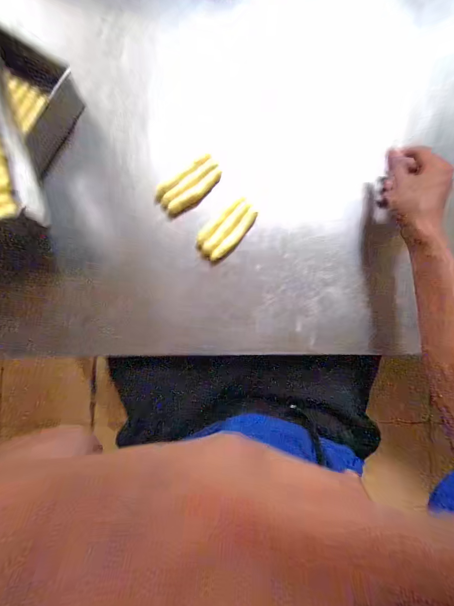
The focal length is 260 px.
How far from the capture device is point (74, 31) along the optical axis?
407 millimetres

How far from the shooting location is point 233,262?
1.355 feet

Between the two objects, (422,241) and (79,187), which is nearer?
(422,241)

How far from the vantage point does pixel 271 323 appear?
0.413 meters

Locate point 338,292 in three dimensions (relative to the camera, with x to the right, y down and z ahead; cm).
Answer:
(17.5, -1.6, 41.8)

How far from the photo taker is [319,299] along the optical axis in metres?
0.418

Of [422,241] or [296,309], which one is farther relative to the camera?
[296,309]

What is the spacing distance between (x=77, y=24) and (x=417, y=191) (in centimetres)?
56.7

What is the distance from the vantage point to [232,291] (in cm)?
41.3

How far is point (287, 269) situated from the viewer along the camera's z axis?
1.382 ft

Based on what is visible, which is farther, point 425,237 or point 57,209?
point 57,209

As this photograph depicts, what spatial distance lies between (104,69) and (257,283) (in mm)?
409

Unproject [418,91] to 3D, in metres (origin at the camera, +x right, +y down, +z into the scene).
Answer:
(0.351, -0.386, 0.485)

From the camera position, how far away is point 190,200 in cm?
40.5

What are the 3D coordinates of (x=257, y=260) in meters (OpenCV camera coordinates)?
(0.048, -0.066, 0.416)

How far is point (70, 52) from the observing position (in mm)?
398

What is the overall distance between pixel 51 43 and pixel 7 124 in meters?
0.214

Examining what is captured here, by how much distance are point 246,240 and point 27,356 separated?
37.2 centimetres

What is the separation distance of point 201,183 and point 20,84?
0.284 metres

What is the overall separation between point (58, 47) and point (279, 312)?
516 mm

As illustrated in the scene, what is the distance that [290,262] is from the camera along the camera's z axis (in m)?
0.421
